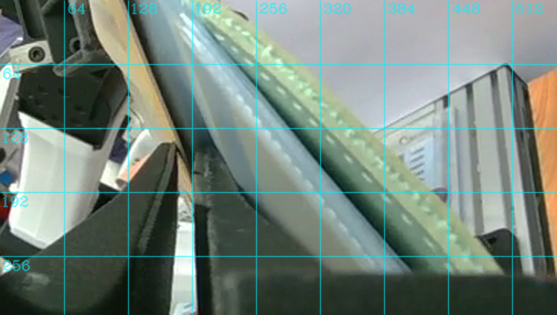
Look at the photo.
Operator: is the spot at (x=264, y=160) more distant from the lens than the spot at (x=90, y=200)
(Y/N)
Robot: N
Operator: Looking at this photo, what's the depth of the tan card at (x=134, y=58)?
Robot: 0.127 metres
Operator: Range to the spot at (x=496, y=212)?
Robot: 0.599 metres
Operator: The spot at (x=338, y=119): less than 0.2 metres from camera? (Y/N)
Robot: Y
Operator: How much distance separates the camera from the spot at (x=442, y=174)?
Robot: 0.679 metres
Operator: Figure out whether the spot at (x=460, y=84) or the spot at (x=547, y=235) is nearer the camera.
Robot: The spot at (x=547, y=235)
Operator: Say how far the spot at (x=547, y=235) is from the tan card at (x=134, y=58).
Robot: 0.512 metres
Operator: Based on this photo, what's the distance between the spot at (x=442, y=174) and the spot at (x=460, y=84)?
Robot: 0.119 metres
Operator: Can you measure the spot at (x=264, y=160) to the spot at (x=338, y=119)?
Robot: 0.015 metres
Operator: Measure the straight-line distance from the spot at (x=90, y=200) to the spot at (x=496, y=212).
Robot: 0.351 metres
